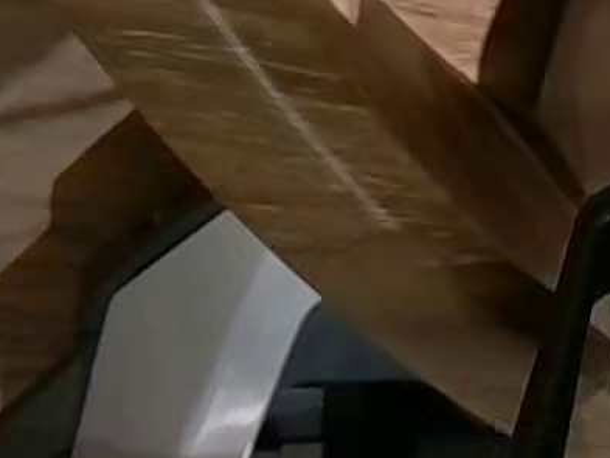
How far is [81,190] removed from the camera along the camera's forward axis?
31.47 inches

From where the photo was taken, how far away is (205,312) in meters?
0.530

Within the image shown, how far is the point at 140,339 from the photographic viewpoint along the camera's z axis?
1.793 ft

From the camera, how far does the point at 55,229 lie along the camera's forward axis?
2.667 feet

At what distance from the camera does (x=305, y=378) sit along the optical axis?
55.0 centimetres

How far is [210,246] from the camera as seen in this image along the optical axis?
0.516 meters

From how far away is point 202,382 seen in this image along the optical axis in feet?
1.787

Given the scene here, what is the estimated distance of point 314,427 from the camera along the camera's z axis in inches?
23.60
